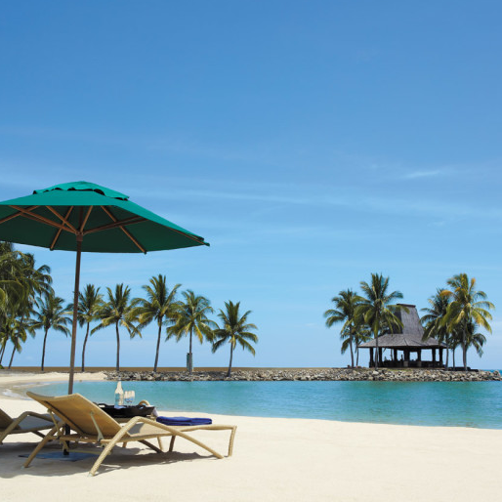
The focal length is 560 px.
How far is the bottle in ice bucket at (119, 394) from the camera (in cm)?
518.8
